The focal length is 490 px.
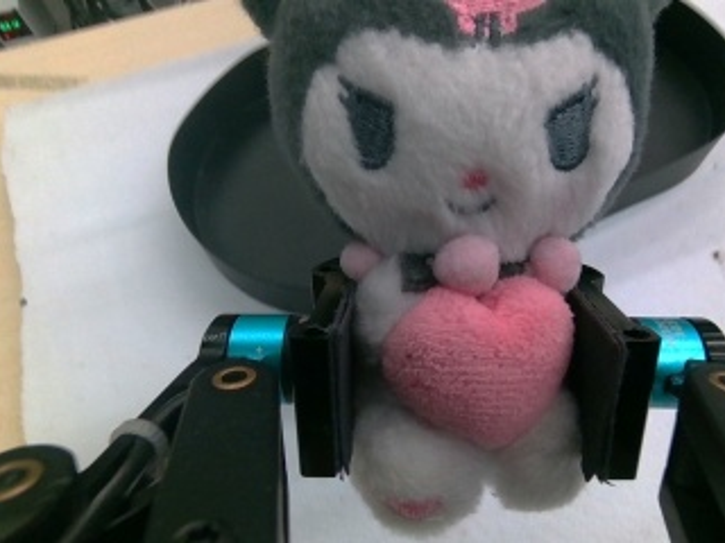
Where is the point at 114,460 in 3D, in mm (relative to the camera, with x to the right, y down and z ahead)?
(-31, 24, 64)

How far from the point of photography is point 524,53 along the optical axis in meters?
0.051

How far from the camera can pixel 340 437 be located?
78 mm

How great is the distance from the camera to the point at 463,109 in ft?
0.170

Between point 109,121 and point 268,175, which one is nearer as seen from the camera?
point 268,175

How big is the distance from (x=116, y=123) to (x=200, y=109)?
70 millimetres

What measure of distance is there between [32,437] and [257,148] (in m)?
0.158

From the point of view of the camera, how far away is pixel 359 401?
8.3cm

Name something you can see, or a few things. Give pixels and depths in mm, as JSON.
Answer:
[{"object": "fuzzy plush toy", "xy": [470, 170], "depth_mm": 55}]

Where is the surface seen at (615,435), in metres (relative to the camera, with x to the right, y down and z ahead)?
(0.037, 0.024, 0.069)

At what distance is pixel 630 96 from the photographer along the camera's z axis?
0.181ft

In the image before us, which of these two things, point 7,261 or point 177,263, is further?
point 7,261

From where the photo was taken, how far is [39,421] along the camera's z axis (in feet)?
0.655

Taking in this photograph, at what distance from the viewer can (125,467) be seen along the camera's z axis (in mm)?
63

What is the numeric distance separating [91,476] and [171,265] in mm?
182

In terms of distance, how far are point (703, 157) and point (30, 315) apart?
12.60 inches

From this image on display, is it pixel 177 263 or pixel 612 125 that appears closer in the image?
pixel 612 125

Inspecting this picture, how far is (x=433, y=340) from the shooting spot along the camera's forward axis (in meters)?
0.061
